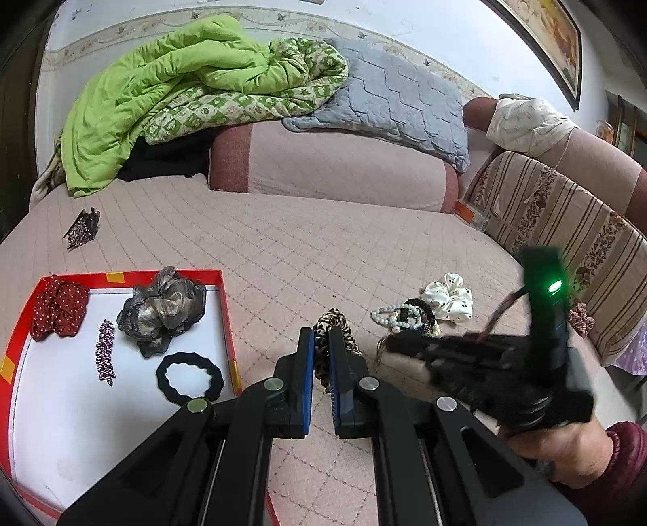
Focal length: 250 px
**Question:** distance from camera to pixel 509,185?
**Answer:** 615 millimetres

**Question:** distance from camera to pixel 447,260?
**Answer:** 477 millimetres

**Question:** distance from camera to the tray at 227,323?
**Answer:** 213 millimetres

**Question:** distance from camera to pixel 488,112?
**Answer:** 668 millimetres

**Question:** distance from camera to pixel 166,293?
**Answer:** 162 millimetres

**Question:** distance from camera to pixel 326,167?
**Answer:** 597 millimetres

